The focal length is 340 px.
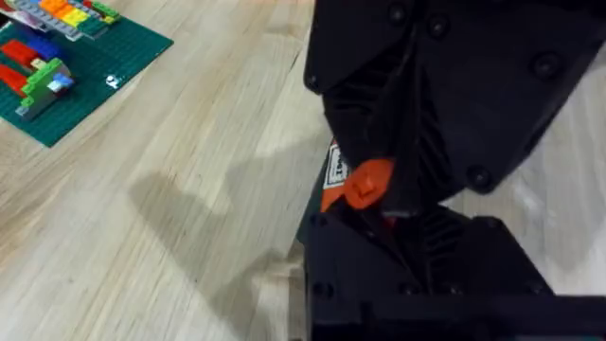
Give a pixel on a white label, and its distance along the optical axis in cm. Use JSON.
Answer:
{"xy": [337, 168], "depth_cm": 20.8}

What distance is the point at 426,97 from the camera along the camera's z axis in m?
0.143

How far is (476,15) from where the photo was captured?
0.371 ft

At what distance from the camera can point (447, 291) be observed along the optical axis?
100 mm

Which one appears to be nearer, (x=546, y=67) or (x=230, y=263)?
(x=546, y=67)

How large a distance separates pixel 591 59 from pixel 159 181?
27.7cm

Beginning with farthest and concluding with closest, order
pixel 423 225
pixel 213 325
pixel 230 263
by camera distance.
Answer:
pixel 230 263, pixel 213 325, pixel 423 225

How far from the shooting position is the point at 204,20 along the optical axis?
0.390m

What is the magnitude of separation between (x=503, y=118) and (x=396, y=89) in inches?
1.99

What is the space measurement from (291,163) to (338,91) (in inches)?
5.25

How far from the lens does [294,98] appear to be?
13.27 inches

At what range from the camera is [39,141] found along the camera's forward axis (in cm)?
30.1

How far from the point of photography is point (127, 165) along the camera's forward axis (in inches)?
11.53

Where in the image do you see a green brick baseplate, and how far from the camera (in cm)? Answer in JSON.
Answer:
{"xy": [95, 64], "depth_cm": 34.4}

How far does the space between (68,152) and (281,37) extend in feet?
0.779

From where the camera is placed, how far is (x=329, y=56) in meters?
0.165

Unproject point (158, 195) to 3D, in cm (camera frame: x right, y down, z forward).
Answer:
(-11.5, 1.8, 28.0)

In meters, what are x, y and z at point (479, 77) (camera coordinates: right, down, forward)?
(0.063, -0.034, 0.120)
